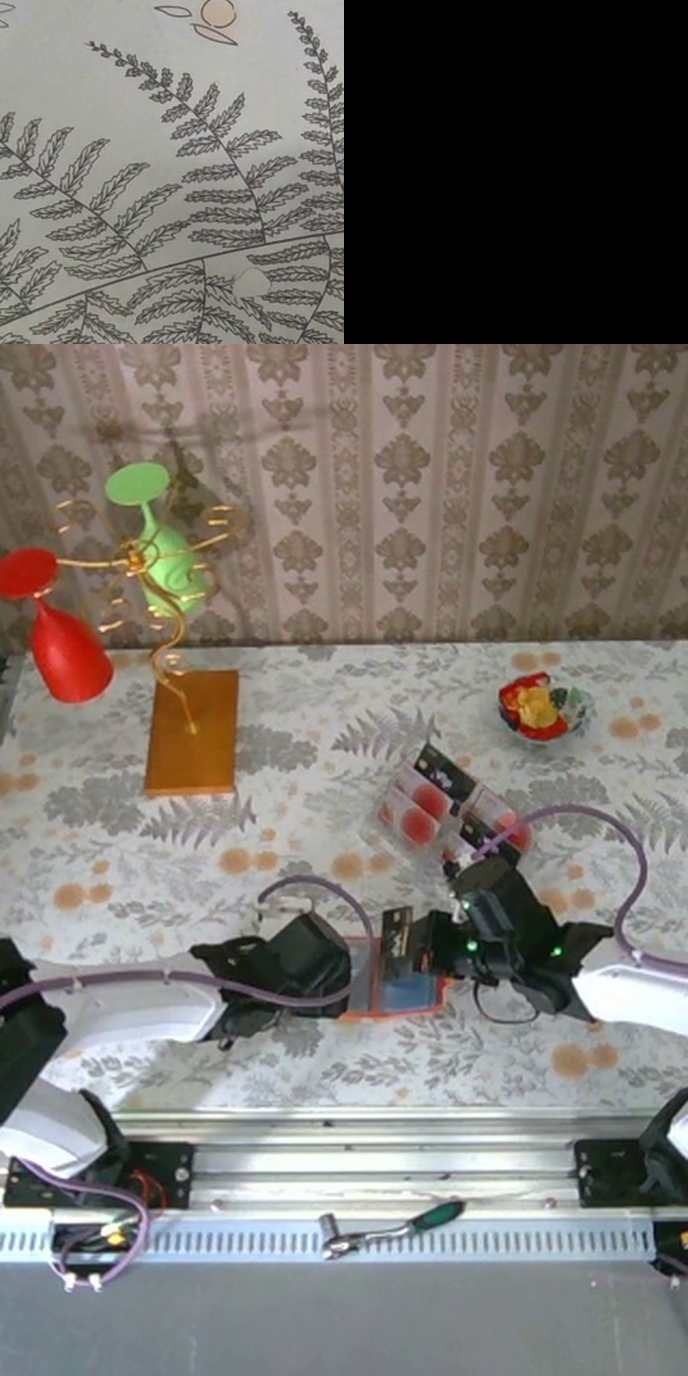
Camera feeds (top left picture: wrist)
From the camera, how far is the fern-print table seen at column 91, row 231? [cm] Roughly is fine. Its depth is about 11 centimeters.
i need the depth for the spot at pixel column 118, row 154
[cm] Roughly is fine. It's roughly 11 centimeters from the lens.
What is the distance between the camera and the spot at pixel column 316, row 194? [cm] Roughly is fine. 10 centimeters, roughly.
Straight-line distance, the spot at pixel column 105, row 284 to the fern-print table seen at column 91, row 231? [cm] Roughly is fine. Close to 1 centimeter.
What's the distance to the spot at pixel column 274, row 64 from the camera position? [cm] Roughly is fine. Estimated at 11 centimeters.
